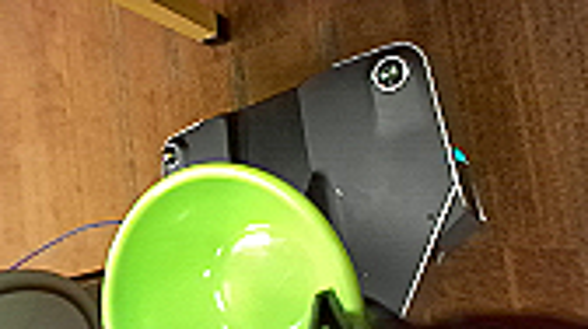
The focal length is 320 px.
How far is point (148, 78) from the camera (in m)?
1.261
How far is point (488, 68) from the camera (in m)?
0.677
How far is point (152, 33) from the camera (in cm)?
124.7
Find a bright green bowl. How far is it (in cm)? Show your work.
Position in the image: (229, 253)
Edge pixels: (113, 246), (341, 246)
Apparent span = 341 − 113 = 228 px
Real span ≈ 10.6 cm
Depth = focal length × real span / apparent span = 320 × 10.6 / 228 = 14.9 cm
